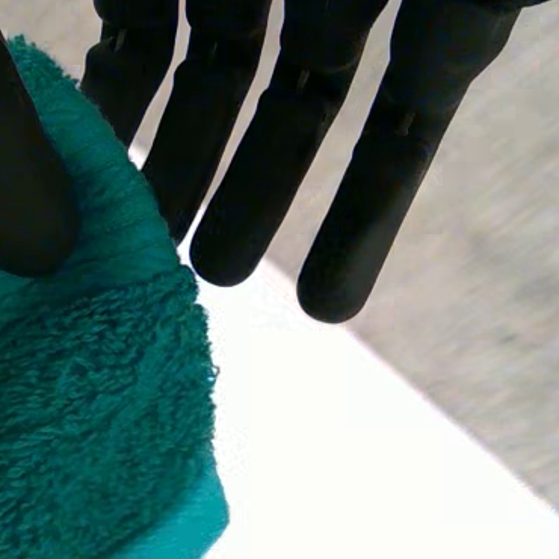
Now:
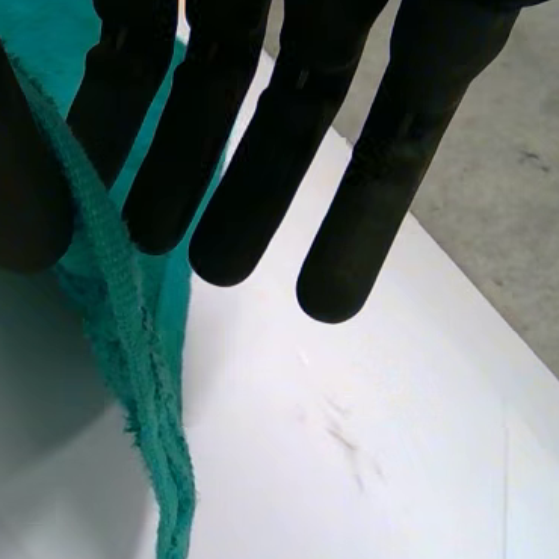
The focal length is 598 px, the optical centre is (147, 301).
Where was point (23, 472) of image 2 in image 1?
out of view
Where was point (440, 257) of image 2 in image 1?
[449, 434]
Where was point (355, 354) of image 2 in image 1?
out of view
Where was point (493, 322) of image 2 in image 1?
[510, 492]
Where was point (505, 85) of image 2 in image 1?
[478, 280]
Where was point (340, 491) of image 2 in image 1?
out of view
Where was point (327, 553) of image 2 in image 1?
out of view
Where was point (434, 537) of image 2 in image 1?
out of view
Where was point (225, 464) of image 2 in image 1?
out of view
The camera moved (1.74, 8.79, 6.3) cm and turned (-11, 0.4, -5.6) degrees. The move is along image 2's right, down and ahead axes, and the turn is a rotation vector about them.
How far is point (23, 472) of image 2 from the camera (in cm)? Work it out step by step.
Match in image 1: out of view, so can't triangulate
Depth ≈ 17.4 cm
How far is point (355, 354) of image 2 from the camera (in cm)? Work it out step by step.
Match in image 1: out of view, so can't triangulate
Depth ≈ 34.3 cm
